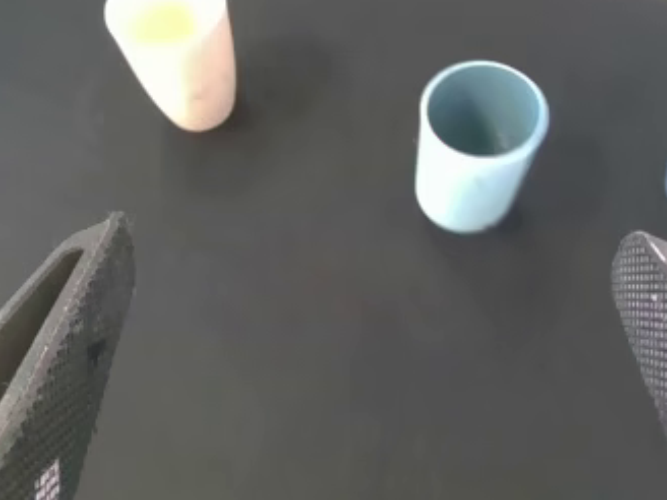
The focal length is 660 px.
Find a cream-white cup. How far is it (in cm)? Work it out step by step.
Position in the image: (165, 5)
Opposite edges: (134, 72), (226, 17)
Size in pixels = √((226 - 134)² + (72 - 17)²) = 107 px
Physical size ≈ 7.1 cm
Distance = focal length × physical size / size in pixels = 660 × 7.1 / 107 = 43.8 cm
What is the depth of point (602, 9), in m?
0.533
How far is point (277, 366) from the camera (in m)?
0.430
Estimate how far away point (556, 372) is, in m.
0.417
